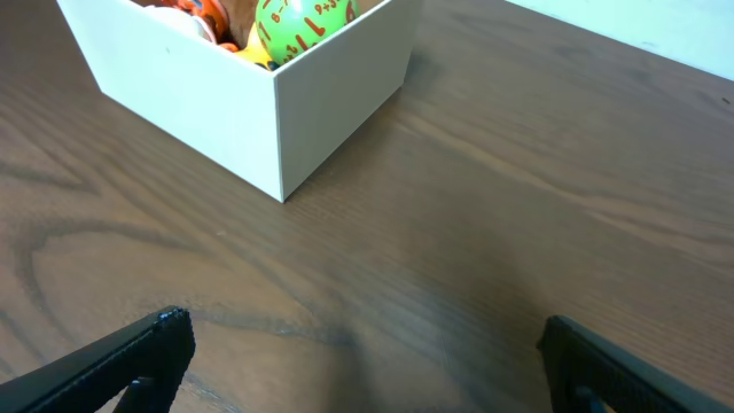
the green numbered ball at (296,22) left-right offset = 1.5 in to the left
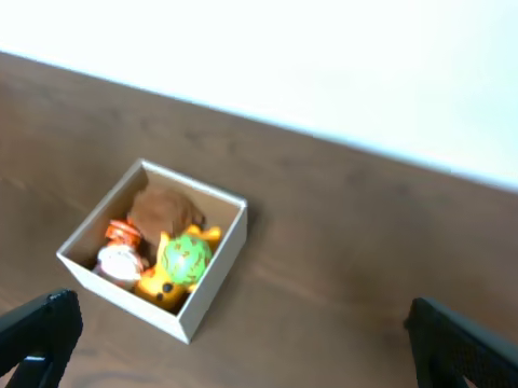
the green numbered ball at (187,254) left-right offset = 2.6 in to the left
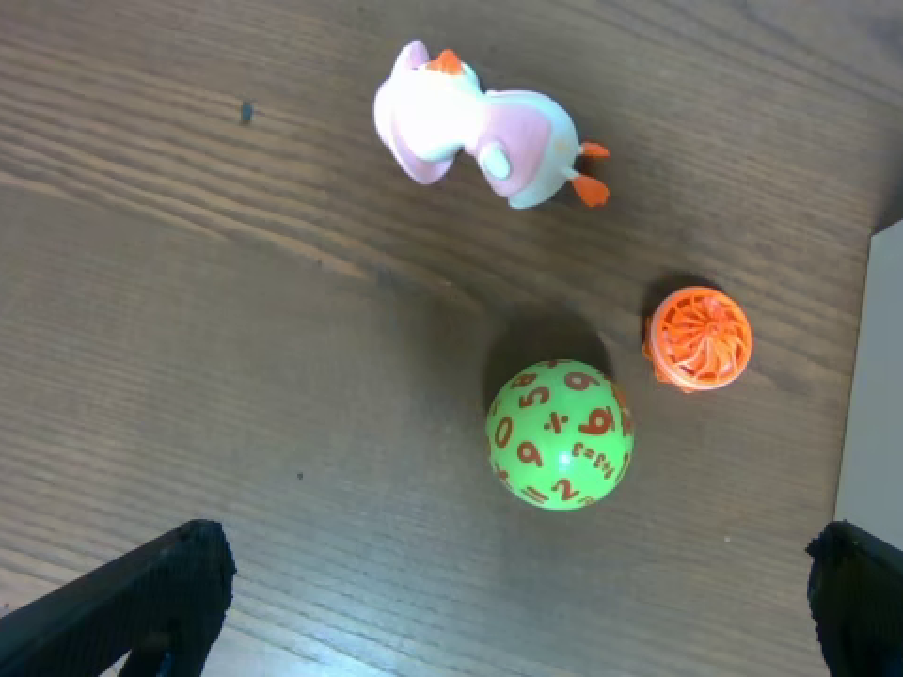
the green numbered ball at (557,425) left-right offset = 0.8 in to the right
